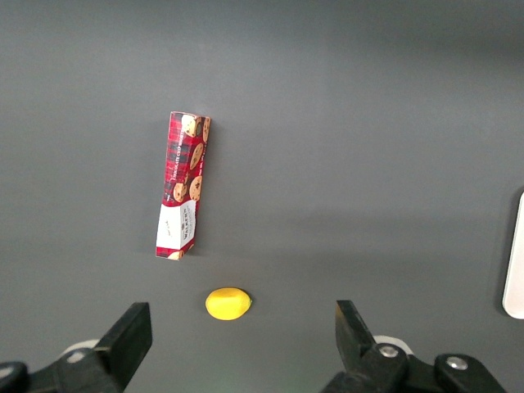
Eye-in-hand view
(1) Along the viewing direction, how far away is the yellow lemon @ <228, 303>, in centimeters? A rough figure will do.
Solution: 56cm
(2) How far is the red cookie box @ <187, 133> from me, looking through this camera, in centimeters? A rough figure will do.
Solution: 46cm
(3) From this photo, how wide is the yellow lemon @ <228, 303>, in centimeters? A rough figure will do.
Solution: 6cm
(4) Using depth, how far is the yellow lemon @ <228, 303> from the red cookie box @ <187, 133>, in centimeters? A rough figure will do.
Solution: 30cm
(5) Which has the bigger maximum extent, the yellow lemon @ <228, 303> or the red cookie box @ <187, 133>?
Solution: the red cookie box
